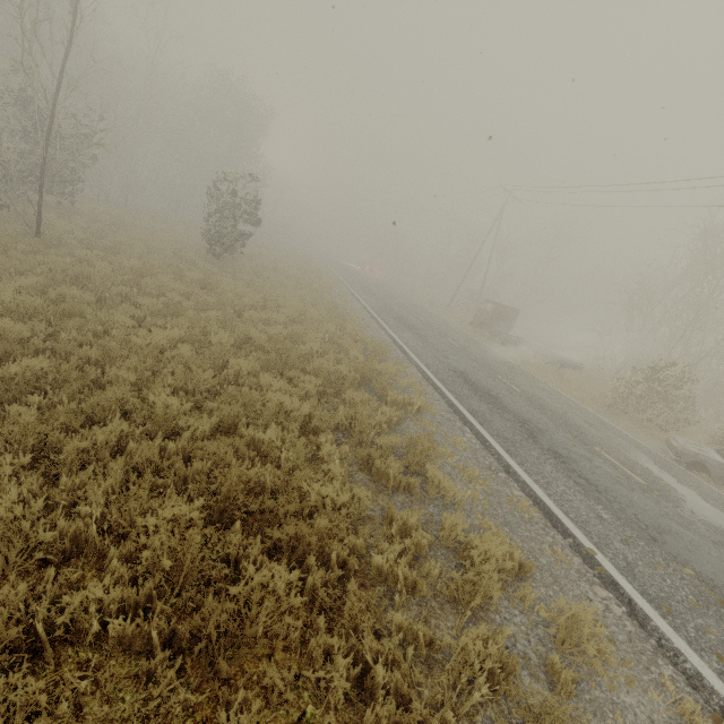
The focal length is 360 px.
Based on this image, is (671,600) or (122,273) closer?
(671,600)

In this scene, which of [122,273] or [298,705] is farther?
[122,273]

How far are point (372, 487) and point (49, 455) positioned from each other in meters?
4.36

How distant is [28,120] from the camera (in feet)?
55.9

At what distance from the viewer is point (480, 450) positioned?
8078mm

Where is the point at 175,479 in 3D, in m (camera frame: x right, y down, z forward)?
(-2.39, 1.50, 4.64)

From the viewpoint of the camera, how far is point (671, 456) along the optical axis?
40.4 ft

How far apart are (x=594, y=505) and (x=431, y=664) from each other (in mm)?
5122

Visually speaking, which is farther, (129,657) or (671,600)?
(671,600)

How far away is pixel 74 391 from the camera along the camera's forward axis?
5363mm

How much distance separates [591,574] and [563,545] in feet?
1.65

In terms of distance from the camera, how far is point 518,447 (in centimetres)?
849

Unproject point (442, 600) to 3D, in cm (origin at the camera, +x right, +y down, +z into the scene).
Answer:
(93, 274, 417)

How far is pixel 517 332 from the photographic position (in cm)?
3216

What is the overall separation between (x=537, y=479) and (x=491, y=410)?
3.20 metres

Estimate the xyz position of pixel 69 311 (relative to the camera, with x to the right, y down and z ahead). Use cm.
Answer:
(-628, -108, 778)

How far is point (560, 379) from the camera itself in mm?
18484

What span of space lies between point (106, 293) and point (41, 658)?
29.5ft

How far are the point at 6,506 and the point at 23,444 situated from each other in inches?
59.3

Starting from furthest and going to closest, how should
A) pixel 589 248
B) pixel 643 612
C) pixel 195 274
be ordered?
pixel 589 248, pixel 195 274, pixel 643 612

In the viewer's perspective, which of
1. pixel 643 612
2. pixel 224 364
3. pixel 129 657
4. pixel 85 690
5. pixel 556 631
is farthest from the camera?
pixel 224 364
